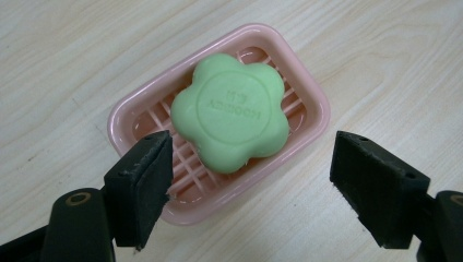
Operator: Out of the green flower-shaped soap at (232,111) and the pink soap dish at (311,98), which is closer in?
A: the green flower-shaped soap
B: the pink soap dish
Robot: A
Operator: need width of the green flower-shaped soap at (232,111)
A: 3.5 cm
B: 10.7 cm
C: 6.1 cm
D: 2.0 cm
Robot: C
